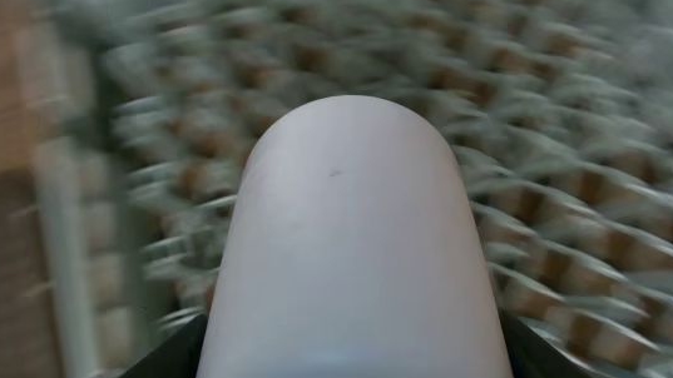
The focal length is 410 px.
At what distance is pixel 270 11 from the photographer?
388 mm

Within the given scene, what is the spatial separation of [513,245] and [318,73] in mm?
223

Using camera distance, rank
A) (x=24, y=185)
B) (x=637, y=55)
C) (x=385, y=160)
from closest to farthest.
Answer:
(x=385, y=160) < (x=637, y=55) < (x=24, y=185)

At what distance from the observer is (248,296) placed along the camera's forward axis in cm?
7.5

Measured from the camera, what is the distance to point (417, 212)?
8.3cm

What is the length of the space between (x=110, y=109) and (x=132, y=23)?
0.329 ft

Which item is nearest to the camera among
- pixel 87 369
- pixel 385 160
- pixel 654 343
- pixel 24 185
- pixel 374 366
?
pixel 374 366

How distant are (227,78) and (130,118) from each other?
94mm

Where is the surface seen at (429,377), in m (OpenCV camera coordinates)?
(0.015, 0.030, 0.063)

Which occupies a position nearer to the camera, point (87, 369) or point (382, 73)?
point (87, 369)

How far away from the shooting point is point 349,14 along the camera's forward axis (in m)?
0.383

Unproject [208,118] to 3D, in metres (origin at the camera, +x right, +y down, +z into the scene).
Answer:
(-0.115, -0.064, 0.371)

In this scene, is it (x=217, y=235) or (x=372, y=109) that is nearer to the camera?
(x=372, y=109)

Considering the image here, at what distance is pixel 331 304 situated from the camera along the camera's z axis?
0.068 metres

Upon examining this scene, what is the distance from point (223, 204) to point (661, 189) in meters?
0.357

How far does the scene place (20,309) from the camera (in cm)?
35.1

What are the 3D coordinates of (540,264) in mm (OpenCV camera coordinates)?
(163, 61, 319)

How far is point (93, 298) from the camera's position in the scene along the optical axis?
25.7cm

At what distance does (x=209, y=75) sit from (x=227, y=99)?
0.030 m

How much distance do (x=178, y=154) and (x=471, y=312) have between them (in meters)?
0.338

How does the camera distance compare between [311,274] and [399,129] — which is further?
[399,129]

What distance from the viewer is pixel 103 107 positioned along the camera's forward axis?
34.1 centimetres

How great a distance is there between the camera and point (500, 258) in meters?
0.321
